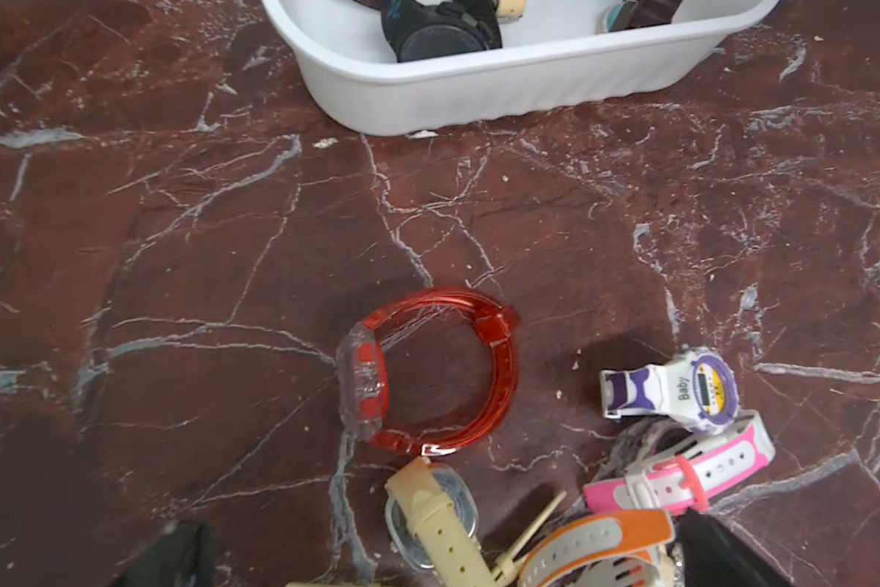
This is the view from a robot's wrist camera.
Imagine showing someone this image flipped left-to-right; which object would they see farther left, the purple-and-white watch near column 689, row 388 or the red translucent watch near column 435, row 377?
the purple-and-white watch
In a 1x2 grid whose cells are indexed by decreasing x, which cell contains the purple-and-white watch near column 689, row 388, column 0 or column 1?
column 0
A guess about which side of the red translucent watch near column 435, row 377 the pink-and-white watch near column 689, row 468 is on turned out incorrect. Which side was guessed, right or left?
left
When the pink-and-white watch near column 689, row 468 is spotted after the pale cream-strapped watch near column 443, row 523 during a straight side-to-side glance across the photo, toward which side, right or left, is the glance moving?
right
